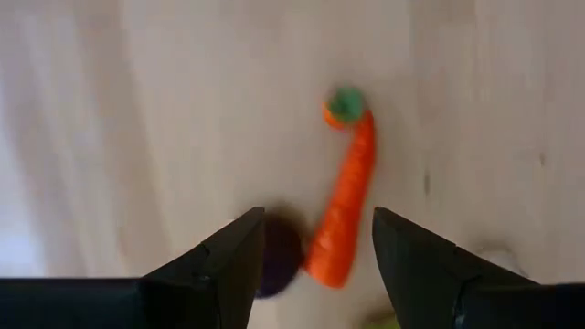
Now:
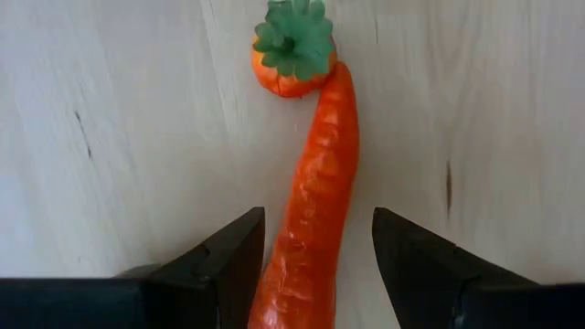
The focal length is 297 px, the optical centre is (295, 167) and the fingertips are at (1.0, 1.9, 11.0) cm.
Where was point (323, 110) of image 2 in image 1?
[357, 138]
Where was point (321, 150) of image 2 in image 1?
[355, 159]
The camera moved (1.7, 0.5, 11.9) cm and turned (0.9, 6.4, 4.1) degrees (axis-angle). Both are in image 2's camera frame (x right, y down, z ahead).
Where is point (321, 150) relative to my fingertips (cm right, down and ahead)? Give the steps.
In image 1: (355, 159)
Lens distortion: small, but the parallax is too slight for a reliable depth
Estimated depth ≈ 11.4 cm
Right of the camera = (x - centre x) * depth / focal length = (321 - 295) * 11.4 / 297 = 1.0 cm
Down from the camera = (y - centre y) * depth / focal length = (150 - 167) * 11.4 / 297 = -0.7 cm
From the fingertips = (right, down, depth) - fingertips = (1.0, -0.7, 11.4) - (1.0, 1.9, 11.0) = (0.0, -2.6, 0.4) cm
Between the fingers? no
